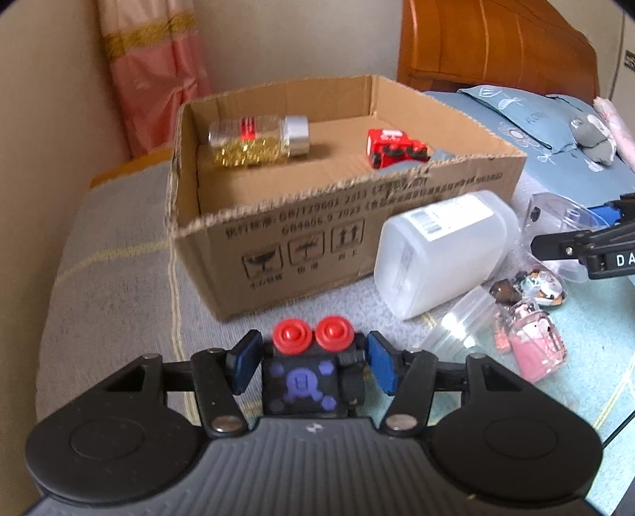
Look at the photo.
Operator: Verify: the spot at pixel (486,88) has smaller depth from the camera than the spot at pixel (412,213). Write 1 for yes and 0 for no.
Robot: 0
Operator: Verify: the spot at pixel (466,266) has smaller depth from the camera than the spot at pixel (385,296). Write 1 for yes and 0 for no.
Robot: 1
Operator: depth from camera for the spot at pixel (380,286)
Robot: Roughly 18.5cm
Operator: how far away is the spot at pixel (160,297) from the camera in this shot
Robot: Roughly 18.7cm
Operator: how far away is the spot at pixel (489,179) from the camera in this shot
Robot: Roughly 17.4cm
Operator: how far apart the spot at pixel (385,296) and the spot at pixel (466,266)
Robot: Roughly 5.5cm
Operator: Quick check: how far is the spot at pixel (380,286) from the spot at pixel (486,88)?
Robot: Roughly 104.8cm
